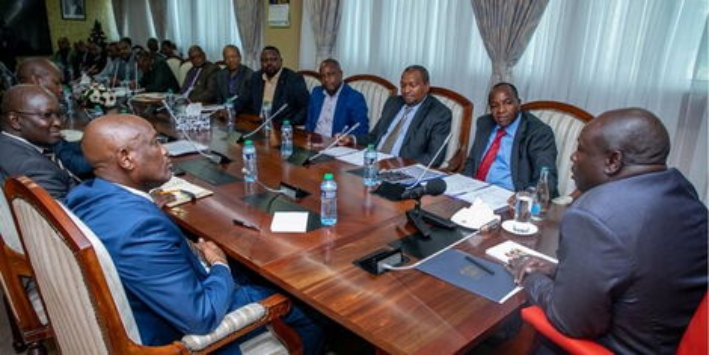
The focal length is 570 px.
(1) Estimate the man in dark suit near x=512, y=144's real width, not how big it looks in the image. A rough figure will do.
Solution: Roughly 0.5 meters.
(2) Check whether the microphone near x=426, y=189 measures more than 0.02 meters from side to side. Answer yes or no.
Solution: Yes.
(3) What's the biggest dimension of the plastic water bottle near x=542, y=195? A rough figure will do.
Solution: Roughly 0.2 meters.
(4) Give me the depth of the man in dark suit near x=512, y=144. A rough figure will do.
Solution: Roughly 3.1 meters.
